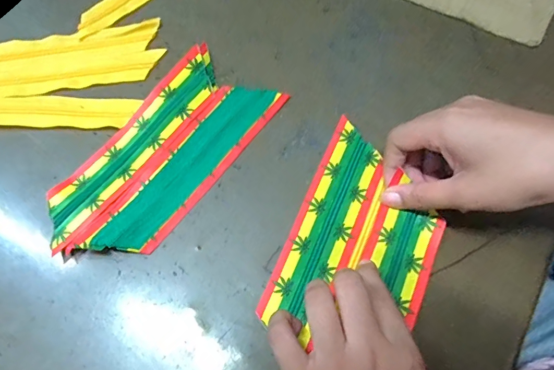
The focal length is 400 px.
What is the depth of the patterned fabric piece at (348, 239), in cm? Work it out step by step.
Opposite edges: (351, 123), (263, 323)
True size ≈ 15.7 cm
Size in the image = √((351 - 263)² + (323 - 123)²) = 219 px
Distance = focal length × true size / size in the image = 400 × 15.7 / 219 = 28.7 cm
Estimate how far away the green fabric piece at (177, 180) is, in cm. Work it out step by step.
Opposite edges: (65, 253), (289, 96)
True size ≈ 20.9 cm
Size in the image = √((289 - 65)² + (253 - 96)²) = 274 px
Distance = focal length × true size / size in the image = 400 × 20.9 / 274 = 30.5 cm
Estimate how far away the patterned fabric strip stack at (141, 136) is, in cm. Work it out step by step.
Opposite edges: (53, 227), (212, 67)
True size ≈ 17.7 cm
Size in the image = √((212 - 53)² + (227 - 67)²) = 226 px
Distance = focal length × true size / size in the image = 400 × 17.7 / 226 = 31.3 cm
